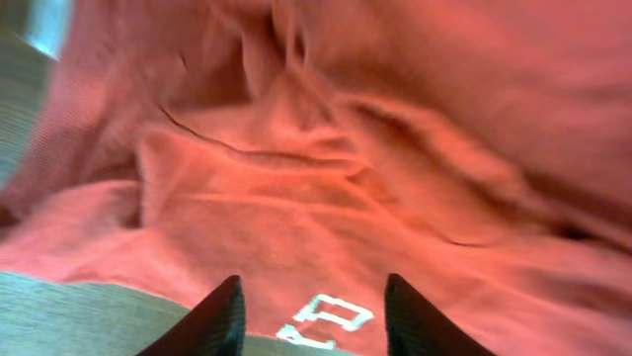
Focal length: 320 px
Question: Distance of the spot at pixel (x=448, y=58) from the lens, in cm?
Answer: 15.9 centimeters.

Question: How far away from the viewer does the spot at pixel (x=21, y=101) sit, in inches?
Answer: 6.3 inches.

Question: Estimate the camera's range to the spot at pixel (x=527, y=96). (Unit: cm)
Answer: 16.5 centimeters.

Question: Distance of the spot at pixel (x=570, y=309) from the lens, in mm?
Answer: 196 millimeters.

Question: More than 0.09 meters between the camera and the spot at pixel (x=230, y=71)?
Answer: Yes.

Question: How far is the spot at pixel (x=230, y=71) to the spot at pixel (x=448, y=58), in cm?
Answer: 10.8 centimeters.

